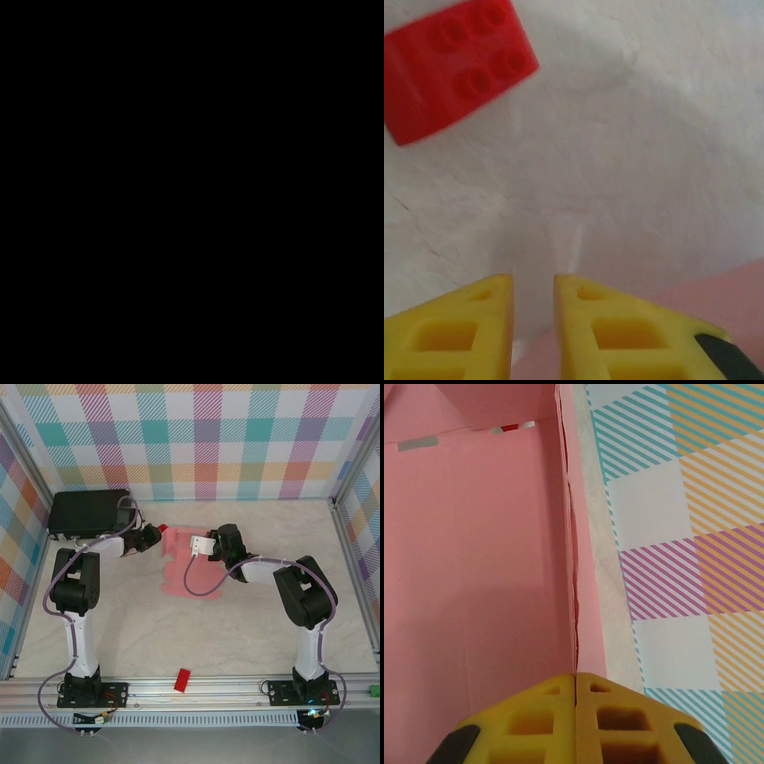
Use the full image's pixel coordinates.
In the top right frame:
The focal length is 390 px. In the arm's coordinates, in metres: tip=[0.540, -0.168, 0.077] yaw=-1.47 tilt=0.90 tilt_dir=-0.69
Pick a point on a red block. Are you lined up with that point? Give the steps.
Red block: pixel (444, 65)
Spot straight below the gripper: (431, 267)
Error right in the picture ≈ -0.008 m, after correcting for the viewing angle (in raw pixels, the point is right of the landing spot)
Error up in the picture ≈ 0.062 m
Picture right, in the arm's axes = (cos(yaw), sin(yaw)) = (cos(-1.47), sin(-1.47)) = (0.101, -0.995)
Picture up, in the arm's axes = (-sin(yaw), cos(yaw)) = (0.995, 0.101)
Move = error right × picture right + error up × picture up = -0.008 × (0.101, -0.995) + 0.062 × (0.995, 0.101) = (0.061, 0.014) m
New position = tip + move = (0.540, -0.168) + (0.061, 0.014) = (0.601, -0.154) m
Length of the move = √(0.061² + 0.014²) = 0.063 m
Lined up (within 0.02 m)? 0.063 ≥ 0.02, so no
